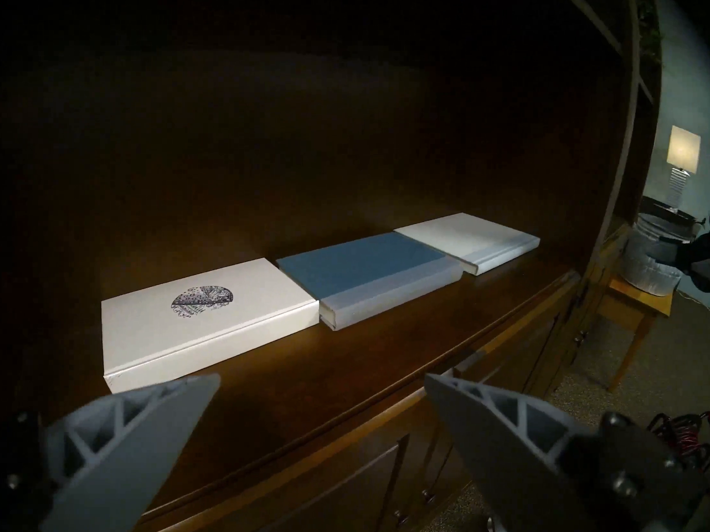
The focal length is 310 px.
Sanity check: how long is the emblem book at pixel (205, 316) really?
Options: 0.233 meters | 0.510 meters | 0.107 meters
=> 0.233 meters
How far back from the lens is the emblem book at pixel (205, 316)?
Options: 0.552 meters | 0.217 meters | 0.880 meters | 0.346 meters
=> 0.346 meters
